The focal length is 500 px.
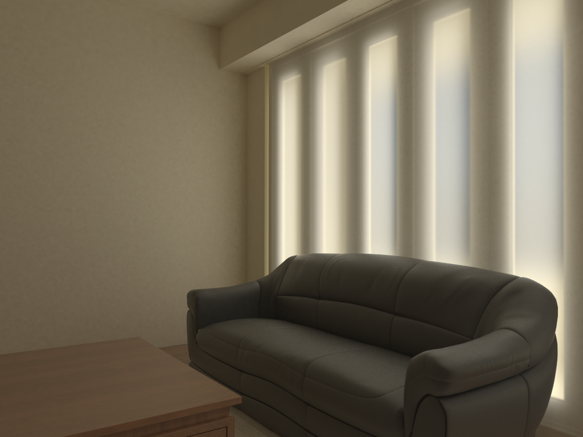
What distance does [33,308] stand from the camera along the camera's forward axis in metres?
3.95

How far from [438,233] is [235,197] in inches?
94.8

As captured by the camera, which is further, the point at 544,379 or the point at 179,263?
the point at 179,263

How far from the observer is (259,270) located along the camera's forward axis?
4.83 metres

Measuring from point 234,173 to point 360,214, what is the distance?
5.72ft

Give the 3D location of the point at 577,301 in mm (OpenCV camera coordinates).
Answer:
(1361, 397, 2402)

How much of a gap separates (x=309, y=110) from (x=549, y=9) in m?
2.00

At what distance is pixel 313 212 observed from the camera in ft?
13.4

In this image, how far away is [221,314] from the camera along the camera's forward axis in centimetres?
360

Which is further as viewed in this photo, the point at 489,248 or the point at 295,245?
the point at 295,245

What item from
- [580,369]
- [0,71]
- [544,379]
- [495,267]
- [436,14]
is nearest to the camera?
[544,379]

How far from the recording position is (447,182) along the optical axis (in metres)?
3.02

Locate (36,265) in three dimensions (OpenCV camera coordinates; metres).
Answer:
(-2.00, 0.37, 3.96)

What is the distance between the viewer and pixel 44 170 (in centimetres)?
400

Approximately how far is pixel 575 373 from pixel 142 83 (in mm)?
3870

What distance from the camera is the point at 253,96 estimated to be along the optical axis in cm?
494

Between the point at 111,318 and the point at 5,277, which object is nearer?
the point at 5,277

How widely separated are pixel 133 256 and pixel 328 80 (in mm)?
2228

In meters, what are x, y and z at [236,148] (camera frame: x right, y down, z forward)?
(-0.54, -0.69, 4.98)

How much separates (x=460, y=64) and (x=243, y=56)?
2.16 meters

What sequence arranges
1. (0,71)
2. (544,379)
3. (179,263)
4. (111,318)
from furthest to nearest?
1. (179,263)
2. (111,318)
3. (0,71)
4. (544,379)

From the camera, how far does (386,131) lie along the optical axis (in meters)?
3.44

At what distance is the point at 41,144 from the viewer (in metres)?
3.98
